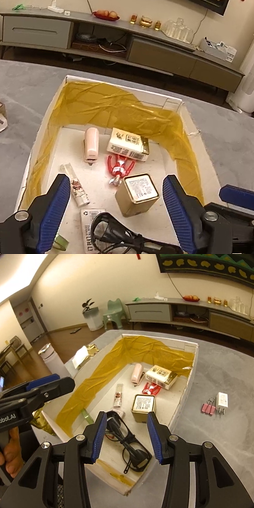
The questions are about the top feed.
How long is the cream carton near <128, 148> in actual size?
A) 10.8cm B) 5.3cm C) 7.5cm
C) 7.5cm
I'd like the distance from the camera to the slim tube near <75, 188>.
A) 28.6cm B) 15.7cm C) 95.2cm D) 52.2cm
A) 28.6cm
